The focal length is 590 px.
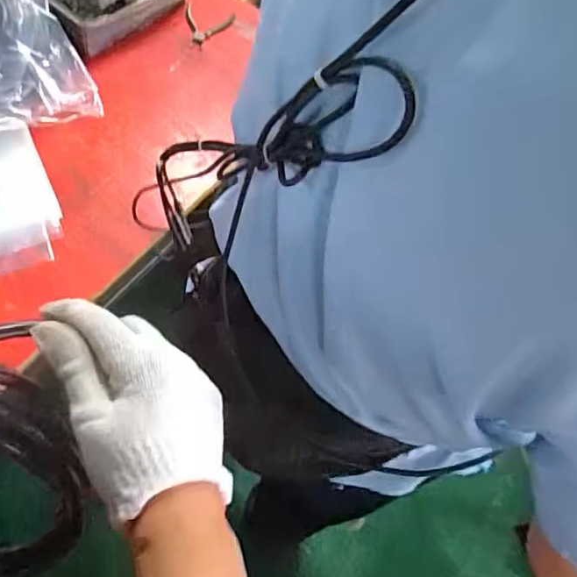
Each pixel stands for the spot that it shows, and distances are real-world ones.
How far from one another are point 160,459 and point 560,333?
0.202 meters

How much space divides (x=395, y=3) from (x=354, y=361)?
247 millimetres

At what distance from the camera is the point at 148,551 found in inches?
12.21

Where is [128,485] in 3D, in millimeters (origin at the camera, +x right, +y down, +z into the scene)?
(-91, 106, 316)

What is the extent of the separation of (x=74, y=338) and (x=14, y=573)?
224 mm

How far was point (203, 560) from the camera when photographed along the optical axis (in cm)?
31.2

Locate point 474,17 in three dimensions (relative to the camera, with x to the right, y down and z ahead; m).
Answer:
(0.078, -0.123, 0.274)

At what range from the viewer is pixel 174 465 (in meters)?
0.319

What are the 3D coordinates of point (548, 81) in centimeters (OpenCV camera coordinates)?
(10.3, -8.8, 26.4)

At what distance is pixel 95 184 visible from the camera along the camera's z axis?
85.2 cm

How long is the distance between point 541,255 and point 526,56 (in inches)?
3.39

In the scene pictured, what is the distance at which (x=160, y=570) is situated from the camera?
0.305 meters

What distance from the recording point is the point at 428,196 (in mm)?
317

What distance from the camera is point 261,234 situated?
48.4 centimetres

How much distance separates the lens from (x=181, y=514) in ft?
1.047

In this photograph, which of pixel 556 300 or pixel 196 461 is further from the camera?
pixel 196 461

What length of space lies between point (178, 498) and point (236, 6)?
102.4cm

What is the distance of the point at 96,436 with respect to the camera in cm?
32.2

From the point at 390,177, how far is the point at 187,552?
0.739ft
